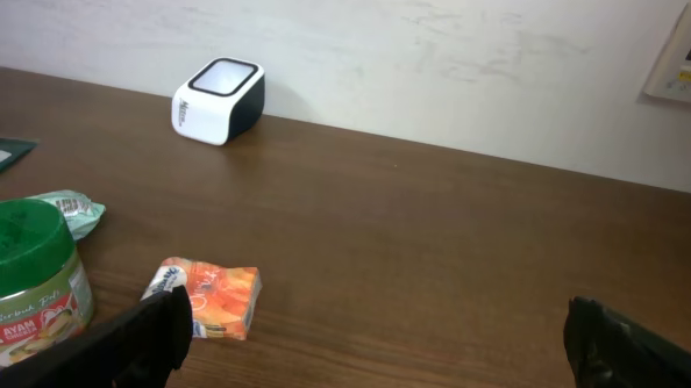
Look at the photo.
Suppose the robot is aiming for the packet located at (223, 288) but is positioned above the green jar located at (44, 288) by mistake. To fix this, should it move right or left?
1) left
2) right

2

Which word, left or right, makes 'the green jar located at (44, 288) is not to the ___ of the gripper' false from the camera's view?
1) left
2) right

1

